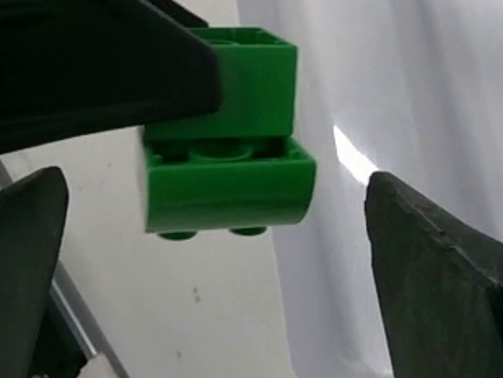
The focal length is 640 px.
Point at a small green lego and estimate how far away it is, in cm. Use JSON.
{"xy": [231, 170], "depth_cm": 12.3}
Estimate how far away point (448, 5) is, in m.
0.311
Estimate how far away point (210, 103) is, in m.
0.123
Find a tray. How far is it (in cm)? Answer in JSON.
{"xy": [500, 56], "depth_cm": 29.3}
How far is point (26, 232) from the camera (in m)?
0.126
